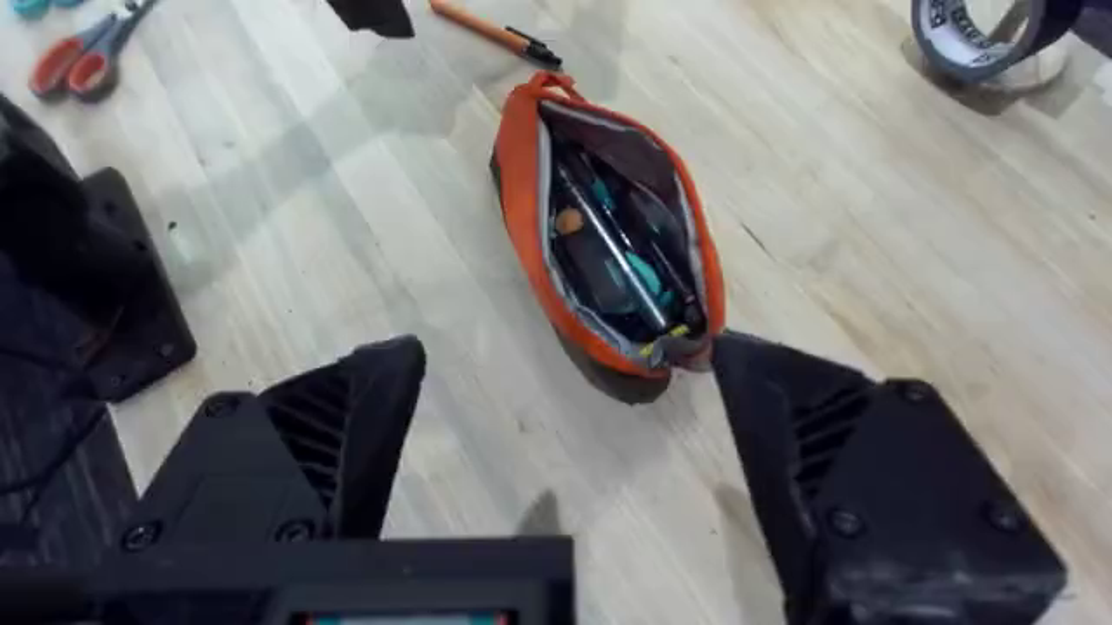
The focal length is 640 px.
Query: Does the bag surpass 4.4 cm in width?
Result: Yes
